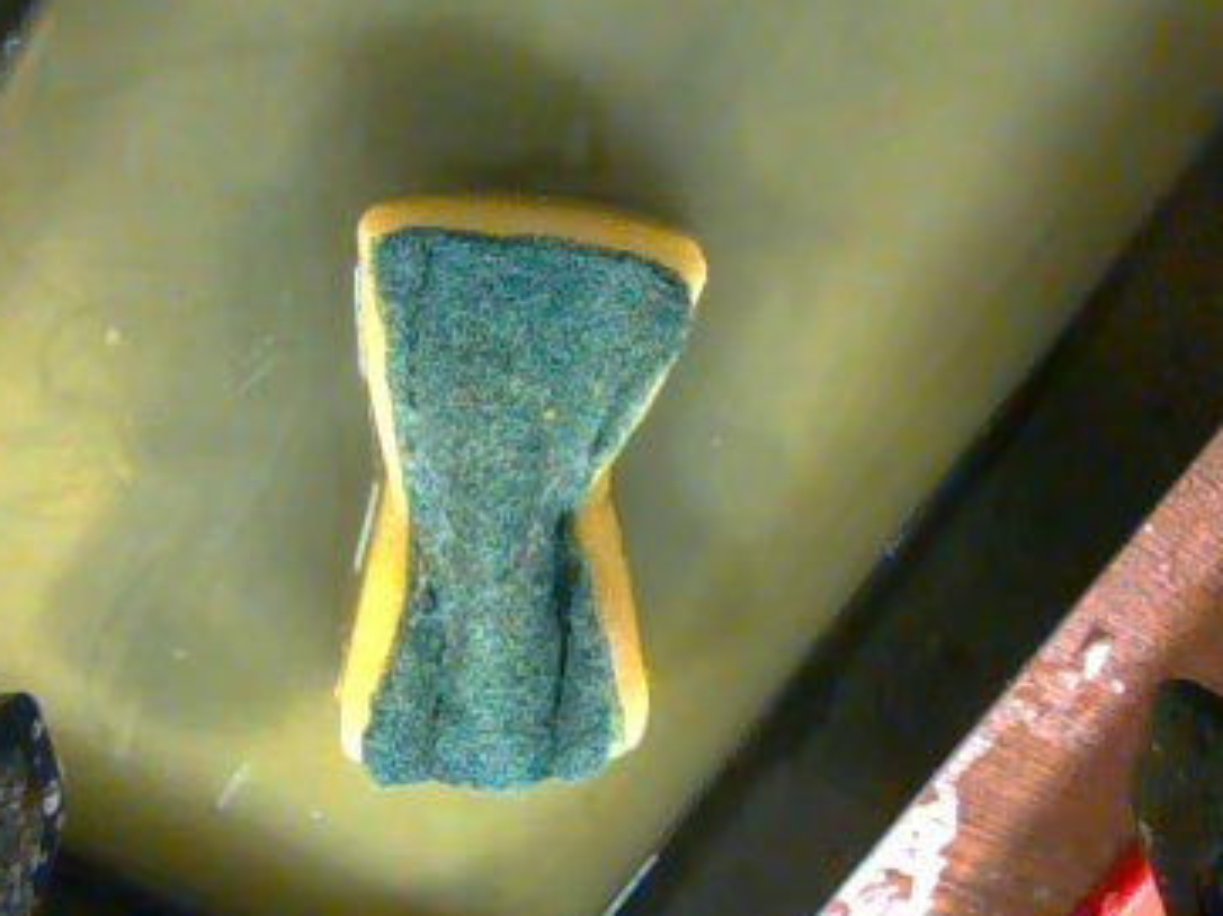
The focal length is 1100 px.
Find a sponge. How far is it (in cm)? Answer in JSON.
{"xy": [521, 292], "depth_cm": 16.1}
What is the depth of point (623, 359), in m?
0.17
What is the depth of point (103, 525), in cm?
18.8
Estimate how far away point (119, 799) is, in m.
0.20
